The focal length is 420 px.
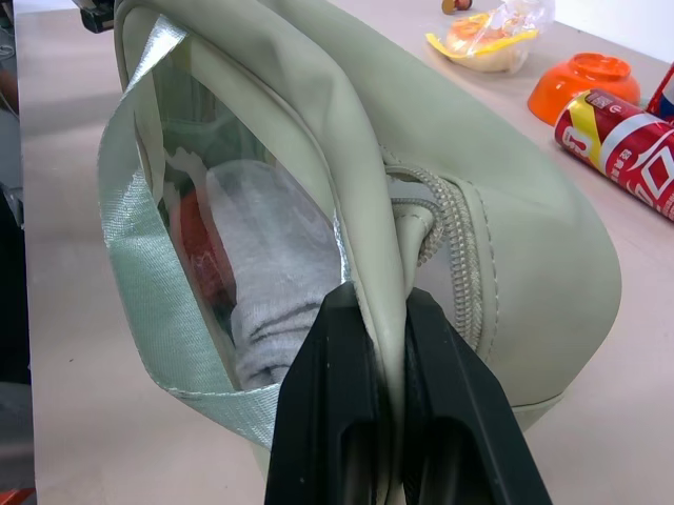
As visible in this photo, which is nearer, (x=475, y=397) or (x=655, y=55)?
(x=475, y=397)

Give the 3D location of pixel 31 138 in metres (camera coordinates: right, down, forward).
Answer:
(-0.265, -0.099, 0.364)

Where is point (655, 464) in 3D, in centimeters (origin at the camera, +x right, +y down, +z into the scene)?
(15.2, 10.1, 19.4)

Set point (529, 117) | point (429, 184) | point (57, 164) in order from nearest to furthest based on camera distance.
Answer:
point (429, 184)
point (57, 164)
point (529, 117)

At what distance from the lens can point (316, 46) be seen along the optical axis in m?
0.101

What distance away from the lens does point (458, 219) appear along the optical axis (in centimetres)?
9.1

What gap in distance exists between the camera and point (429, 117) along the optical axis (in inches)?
4.59

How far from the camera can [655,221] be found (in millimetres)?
318

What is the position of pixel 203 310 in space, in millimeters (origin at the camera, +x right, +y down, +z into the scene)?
(-45, 21, 147)

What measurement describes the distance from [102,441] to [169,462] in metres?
0.034

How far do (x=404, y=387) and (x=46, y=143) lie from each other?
16.17 inches

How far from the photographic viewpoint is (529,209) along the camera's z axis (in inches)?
3.85

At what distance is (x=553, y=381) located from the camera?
109 mm

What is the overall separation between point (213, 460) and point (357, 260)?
0.158 m

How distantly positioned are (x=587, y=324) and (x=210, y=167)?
0.533 feet

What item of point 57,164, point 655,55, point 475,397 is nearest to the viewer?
point 475,397

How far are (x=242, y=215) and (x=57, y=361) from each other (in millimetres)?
135

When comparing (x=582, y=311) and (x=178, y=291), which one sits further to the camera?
(x=178, y=291)

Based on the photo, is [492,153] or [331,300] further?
[492,153]

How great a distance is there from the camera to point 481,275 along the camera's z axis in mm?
89

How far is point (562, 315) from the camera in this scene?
3.81 inches

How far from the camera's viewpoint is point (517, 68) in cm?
50.2

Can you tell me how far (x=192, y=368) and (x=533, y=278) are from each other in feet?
0.345
